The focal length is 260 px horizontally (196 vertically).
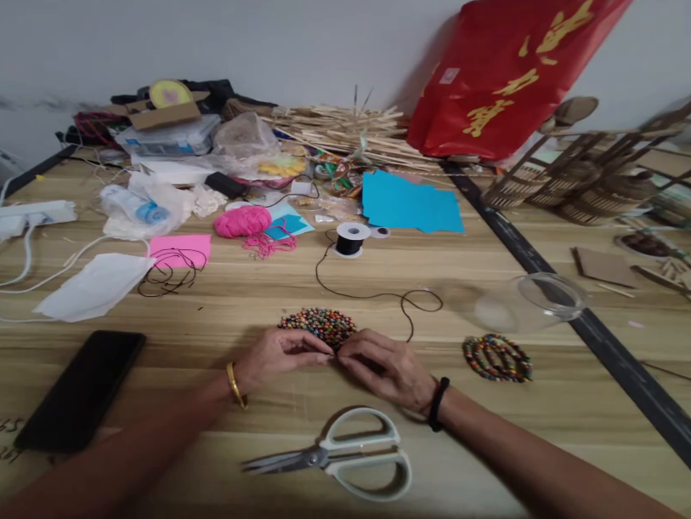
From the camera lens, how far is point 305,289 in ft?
1.45

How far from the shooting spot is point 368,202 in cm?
62.9

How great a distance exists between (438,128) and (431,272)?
1.983 ft

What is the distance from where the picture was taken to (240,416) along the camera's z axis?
290 mm

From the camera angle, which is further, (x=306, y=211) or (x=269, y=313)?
(x=306, y=211)

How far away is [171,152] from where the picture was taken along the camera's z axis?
1.903 feet

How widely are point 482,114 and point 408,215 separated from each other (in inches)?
17.94

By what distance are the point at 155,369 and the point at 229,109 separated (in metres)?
0.80

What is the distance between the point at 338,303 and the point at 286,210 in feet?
1.04

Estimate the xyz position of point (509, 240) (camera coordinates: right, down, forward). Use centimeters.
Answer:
(32.8, -5.1, 62.5)

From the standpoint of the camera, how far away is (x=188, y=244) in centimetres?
47.0

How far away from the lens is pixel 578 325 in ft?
1.59

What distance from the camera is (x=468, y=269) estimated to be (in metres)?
0.54

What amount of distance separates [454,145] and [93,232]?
100.0 cm

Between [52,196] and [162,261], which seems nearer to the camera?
[162,261]

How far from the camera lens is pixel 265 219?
49.5 cm

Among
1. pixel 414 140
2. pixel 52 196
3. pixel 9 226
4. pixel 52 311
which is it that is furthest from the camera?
pixel 414 140

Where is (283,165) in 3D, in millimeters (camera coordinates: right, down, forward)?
(-154, -306, 631)

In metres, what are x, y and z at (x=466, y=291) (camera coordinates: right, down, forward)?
(0.194, 0.071, 0.489)

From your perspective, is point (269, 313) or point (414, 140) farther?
point (414, 140)

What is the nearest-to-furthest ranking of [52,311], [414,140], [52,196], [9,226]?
[52,311] < [9,226] < [52,196] < [414,140]

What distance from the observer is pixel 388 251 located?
0.54 m

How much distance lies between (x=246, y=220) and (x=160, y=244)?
0.18 meters
